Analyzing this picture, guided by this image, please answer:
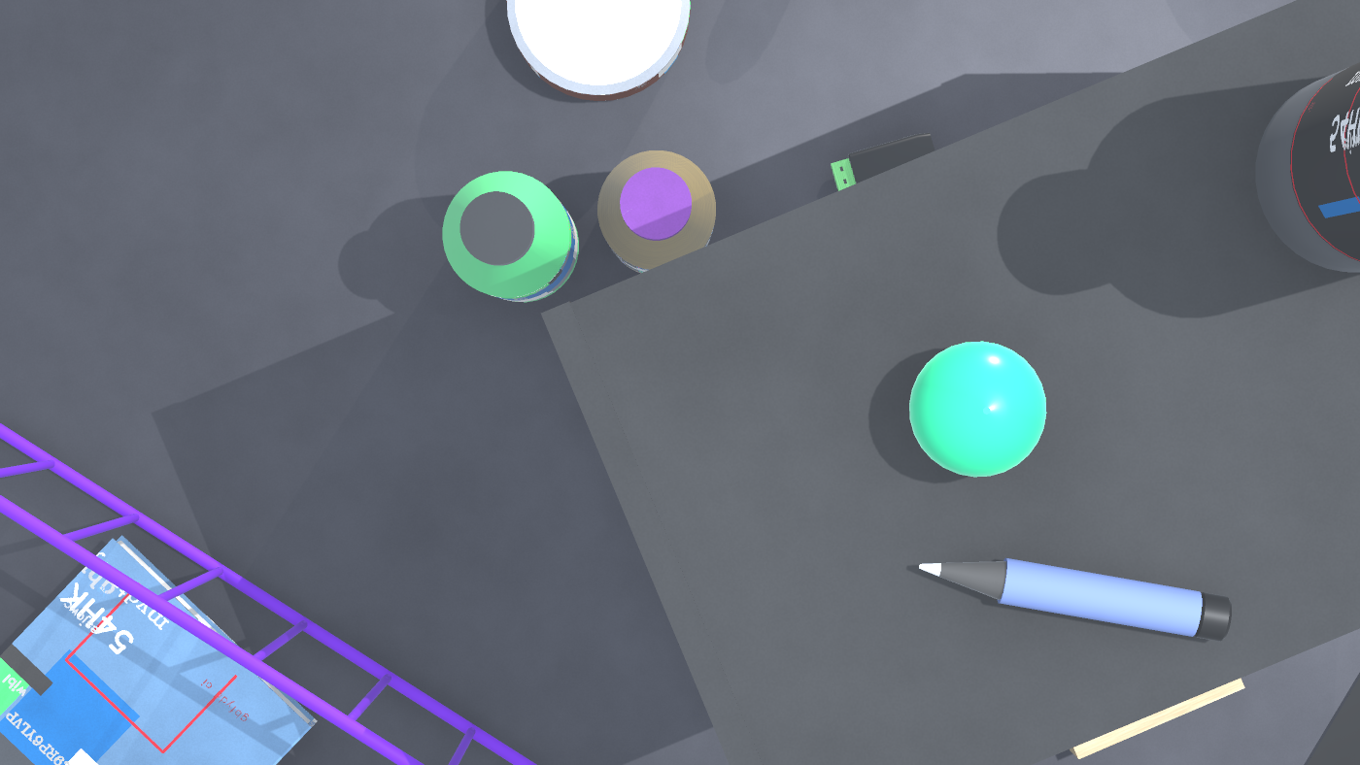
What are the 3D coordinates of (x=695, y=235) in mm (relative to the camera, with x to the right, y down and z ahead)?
(6, -63, 1006)

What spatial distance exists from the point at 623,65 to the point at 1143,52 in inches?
9.85

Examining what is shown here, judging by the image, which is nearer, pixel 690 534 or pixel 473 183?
pixel 690 534

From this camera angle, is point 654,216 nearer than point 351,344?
Yes

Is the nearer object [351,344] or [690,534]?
[690,534]

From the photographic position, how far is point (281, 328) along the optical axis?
1.117m

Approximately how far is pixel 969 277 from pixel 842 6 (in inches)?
17.18

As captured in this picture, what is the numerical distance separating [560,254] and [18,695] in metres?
0.343

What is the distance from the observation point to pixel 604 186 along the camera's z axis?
1.015 m

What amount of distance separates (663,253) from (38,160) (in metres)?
0.323

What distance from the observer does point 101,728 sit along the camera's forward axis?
1.100m

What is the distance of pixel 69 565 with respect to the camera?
3.669 ft

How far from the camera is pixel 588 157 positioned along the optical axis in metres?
1.116

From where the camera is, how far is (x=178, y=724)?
1100mm

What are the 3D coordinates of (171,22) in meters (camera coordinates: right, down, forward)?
(-0.242, -0.172, 1.115)

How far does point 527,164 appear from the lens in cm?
111.6

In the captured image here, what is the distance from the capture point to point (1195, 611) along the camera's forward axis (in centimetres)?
69.2

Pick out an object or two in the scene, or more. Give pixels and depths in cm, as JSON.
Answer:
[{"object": "plug", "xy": [880, 159], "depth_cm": 110.6}, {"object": "bottle", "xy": [510, 237], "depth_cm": 95.7}]
